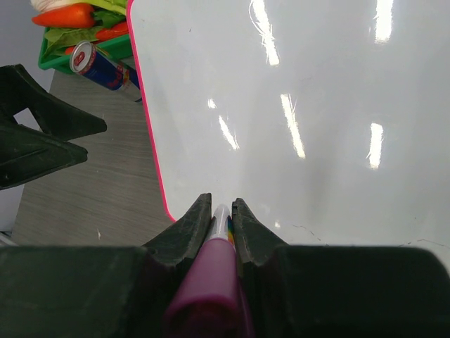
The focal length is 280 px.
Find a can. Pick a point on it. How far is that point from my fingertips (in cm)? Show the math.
Where the fingertips would meet: pixel (220, 202), depth ≈ 14.9 cm
Can: pixel (91, 63), depth ≈ 40.8 cm
Forward = object depth − fingertip depth = 40.8 − 14.9 = 25.9 cm
Right of the fingertips ≈ -19.8 cm
Down from the fingertips ≈ -17.6 cm
Total distance = √(forward² + right² + down²) = √(25.9² + (-19.8)² + (-17.6)²) = 37.0 cm
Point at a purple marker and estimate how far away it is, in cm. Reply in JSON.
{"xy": [208, 306], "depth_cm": 5.7}
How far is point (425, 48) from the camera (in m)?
0.182
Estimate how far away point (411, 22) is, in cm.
18.0
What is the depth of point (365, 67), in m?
0.203
